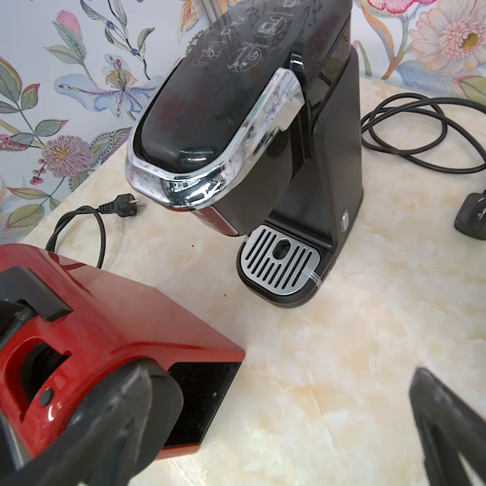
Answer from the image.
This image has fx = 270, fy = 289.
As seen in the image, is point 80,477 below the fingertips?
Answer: Yes.
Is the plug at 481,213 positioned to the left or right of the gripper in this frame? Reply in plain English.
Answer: From the hand's current position, the plug at 481,213 is to the right.
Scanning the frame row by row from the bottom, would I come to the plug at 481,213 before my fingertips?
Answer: No.
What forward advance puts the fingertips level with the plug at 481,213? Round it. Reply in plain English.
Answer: Looking down the gripper's axis, the fingertips are behind the plug at 481,213 by 22 centimeters.
